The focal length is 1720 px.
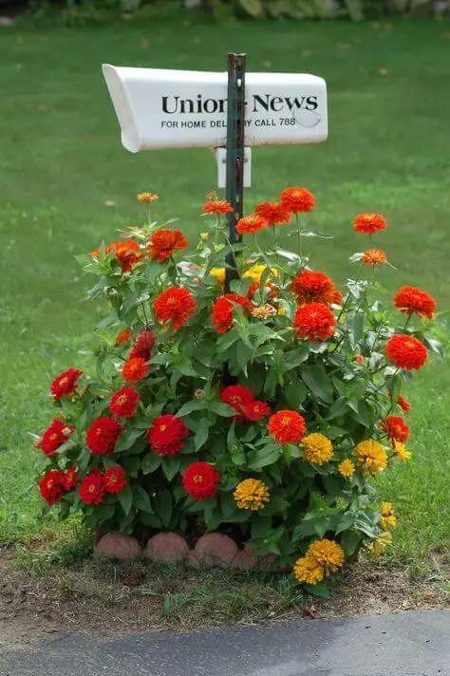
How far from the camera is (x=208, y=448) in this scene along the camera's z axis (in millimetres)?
5329

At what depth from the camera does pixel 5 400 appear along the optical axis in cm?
776

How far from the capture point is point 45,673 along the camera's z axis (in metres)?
4.73

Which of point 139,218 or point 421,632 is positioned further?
point 139,218

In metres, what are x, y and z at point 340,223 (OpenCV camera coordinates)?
(0.77, -0.76, 11.44)

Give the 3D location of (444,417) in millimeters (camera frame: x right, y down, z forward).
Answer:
(944, 341, 7382)

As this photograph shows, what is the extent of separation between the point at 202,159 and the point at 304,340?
8.69 m

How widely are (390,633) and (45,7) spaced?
17924 mm

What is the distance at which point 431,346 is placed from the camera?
17.5ft

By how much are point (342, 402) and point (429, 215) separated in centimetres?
667

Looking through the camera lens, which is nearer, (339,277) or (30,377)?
(30,377)

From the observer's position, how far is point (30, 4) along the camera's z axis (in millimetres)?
22292

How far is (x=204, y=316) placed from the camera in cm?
539

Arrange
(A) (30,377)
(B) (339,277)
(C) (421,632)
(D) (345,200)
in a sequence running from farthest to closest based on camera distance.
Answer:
(D) (345,200), (B) (339,277), (A) (30,377), (C) (421,632)

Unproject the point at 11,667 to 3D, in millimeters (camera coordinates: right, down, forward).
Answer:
(-593, 917, 4777)

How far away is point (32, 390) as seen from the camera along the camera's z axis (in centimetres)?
788

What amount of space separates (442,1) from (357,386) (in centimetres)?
1708

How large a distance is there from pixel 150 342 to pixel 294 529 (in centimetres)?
76

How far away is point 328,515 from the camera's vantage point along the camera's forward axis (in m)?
5.20

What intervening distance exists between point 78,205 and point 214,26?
30.1ft

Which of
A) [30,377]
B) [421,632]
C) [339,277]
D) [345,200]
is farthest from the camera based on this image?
[345,200]

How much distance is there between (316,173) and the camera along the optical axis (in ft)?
43.1
